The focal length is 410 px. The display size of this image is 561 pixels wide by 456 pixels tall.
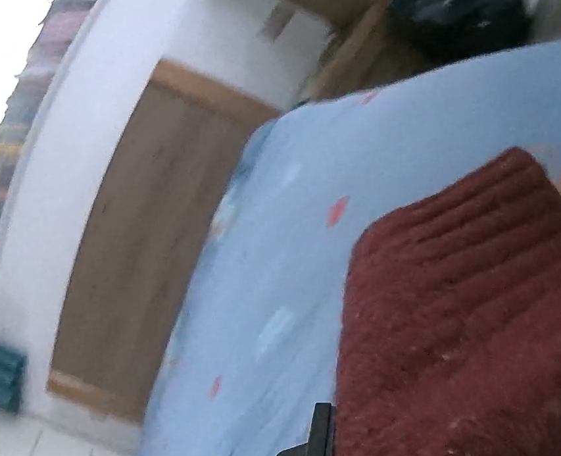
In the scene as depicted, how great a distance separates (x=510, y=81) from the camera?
0.252 meters

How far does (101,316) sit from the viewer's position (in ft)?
5.273

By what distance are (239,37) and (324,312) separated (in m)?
1.491

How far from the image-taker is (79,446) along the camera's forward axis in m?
1.714

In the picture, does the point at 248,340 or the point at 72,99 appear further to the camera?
the point at 72,99

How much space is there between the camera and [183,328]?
1.280 metres

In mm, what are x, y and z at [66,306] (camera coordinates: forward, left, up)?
(1580, 942, -290)

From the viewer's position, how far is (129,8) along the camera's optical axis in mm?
1450

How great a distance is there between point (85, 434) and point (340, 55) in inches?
81.85

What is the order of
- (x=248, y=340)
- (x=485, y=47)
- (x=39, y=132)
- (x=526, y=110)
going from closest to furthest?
(x=526, y=110)
(x=248, y=340)
(x=485, y=47)
(x=39, y=132)

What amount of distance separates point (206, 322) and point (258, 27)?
122.6 centimetres

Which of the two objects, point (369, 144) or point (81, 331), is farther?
point (81, 331)

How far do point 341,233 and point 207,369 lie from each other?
1.481ft

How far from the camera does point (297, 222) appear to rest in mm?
580

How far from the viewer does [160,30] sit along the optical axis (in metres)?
1.492

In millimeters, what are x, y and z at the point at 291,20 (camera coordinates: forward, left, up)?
(1576, -10, 885)

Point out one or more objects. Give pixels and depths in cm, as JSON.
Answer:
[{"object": "dark bag", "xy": [458, 10], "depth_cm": 109.0}]

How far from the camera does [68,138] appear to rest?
1509 millimetres
